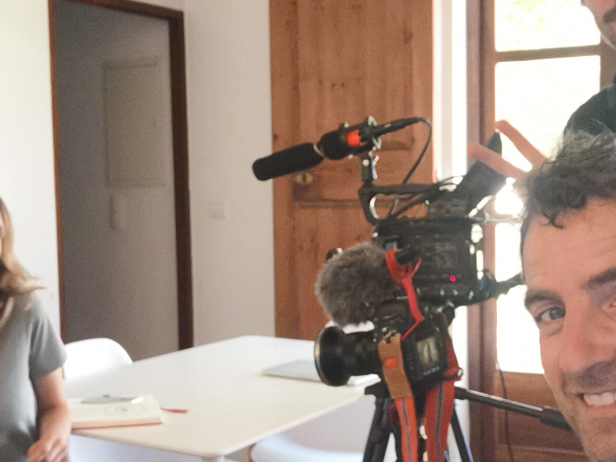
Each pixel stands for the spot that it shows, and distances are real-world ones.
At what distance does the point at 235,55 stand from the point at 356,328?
7.87 feet

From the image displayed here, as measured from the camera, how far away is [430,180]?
3809 mm

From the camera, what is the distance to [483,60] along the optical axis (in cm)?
398

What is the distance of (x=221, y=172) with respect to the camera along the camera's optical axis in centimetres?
428

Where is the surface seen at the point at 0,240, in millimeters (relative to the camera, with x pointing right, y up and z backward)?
(-738, -23, -2168)

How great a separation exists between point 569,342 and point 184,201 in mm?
3621

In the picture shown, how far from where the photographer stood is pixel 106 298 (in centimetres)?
468

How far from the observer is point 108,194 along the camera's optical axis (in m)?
4.61

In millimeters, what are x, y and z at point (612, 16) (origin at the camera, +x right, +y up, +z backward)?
(465, 328, -1384)

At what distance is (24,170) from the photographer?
3.59 metres

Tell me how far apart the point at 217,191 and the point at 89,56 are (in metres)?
1.02

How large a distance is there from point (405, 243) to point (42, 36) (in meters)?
2.78

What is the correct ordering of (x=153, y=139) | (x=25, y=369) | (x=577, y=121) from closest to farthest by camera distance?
(x=577, y=121) → (x=25, y=369) → (x=153, y=139)

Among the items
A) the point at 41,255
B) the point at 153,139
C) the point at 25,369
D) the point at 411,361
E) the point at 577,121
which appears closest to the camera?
the point at 411,361

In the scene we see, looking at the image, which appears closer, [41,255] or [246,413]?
[246,413]

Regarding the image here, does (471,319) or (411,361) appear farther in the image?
(471,319)

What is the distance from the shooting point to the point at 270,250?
4172 millimetres

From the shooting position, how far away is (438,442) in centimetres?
128

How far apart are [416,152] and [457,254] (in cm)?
254

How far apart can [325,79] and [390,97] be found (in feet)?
1.02

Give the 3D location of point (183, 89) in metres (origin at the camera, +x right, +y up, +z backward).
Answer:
(-0.59, 0.68, -4.34)

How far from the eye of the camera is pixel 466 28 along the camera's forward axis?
3959 millimetres

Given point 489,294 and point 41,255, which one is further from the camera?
point 41,255
